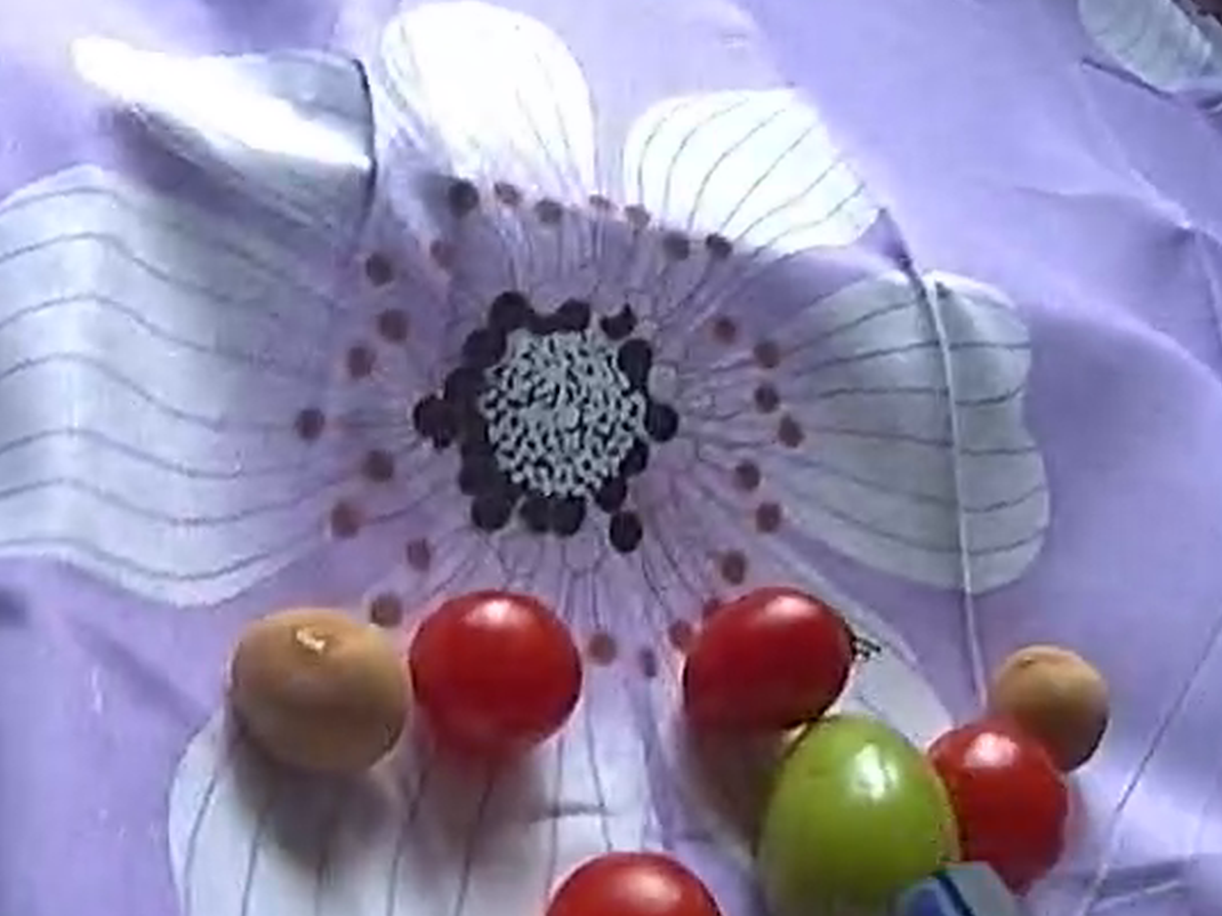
If the brown fruit near (316, 690) slides left in the image, does the sideways gap between it and the green fruit near (862, 825) get smaller? Answer: No
Would a small pan to the right move the brown fruit near (316, 690) closer to the edge of the picture? Answer: Yes
